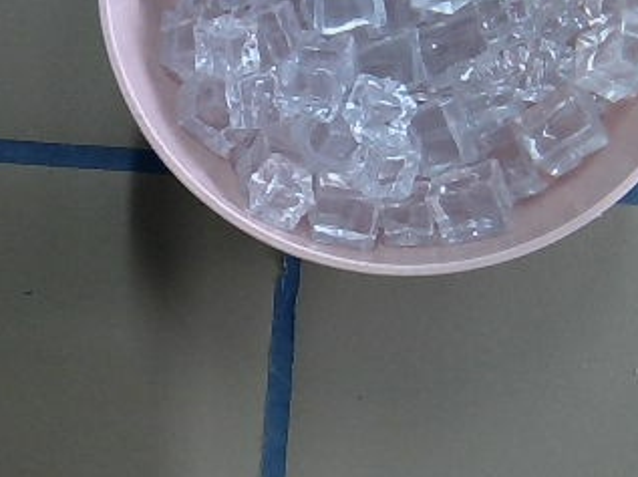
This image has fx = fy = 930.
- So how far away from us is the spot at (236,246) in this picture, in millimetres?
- approximately 399 millimetres
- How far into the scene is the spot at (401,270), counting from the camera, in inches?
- approximately 12.1 inches
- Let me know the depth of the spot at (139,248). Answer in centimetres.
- approximately 39.5 centimetres
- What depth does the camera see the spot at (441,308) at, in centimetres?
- approximately 40.1 centimetres
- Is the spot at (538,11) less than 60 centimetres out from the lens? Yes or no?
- yes
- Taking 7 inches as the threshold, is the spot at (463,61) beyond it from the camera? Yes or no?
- yes
